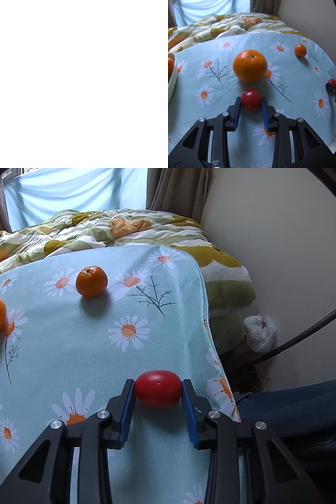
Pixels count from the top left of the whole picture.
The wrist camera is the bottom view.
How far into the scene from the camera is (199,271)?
0.597ft

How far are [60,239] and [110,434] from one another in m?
0.913

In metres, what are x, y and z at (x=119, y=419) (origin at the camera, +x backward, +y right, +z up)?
(-0.071, -0.025, -0.043)

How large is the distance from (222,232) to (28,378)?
1043 mm

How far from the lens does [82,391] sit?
114mm

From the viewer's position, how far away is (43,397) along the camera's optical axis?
0.102 meters

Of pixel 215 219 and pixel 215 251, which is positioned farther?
pixel 215 219

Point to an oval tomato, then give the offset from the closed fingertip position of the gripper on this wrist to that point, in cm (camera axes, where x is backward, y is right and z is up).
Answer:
[158,388], offset (2.3, 0.2, 0.8)

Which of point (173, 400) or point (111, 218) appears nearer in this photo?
point (173, 400)

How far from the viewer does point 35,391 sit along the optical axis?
102mm

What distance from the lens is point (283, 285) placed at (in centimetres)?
45.9

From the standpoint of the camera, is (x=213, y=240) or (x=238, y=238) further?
(x=213, y=240)

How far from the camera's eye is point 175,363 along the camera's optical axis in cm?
14.2

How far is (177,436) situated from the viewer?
10.9 centimetres

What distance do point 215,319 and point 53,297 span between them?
41.2cm

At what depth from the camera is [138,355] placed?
0.461 ft

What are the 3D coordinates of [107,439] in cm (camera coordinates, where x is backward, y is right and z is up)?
(-6.0, -2.8, -4.9)

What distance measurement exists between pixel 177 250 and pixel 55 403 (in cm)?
26.4
